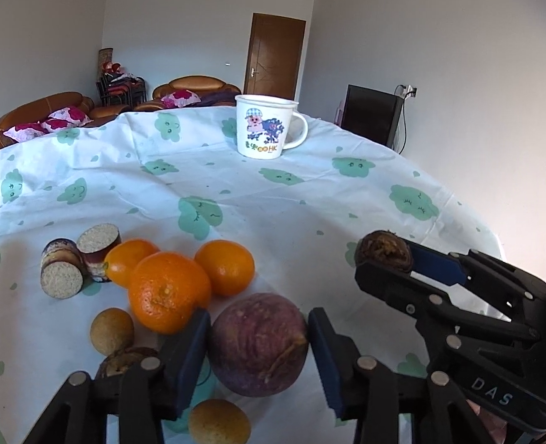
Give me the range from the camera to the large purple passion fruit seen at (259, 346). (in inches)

3.5in

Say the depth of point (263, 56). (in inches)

144.3in

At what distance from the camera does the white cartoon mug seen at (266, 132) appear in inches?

14.9in

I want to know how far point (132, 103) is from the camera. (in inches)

126.8in

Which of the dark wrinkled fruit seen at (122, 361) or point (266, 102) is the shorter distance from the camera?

the dark wrinkled fruit seen at (122, 361)

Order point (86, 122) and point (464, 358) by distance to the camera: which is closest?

point (464, 358)

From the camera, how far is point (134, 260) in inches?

5.4in

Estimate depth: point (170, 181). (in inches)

11.3in

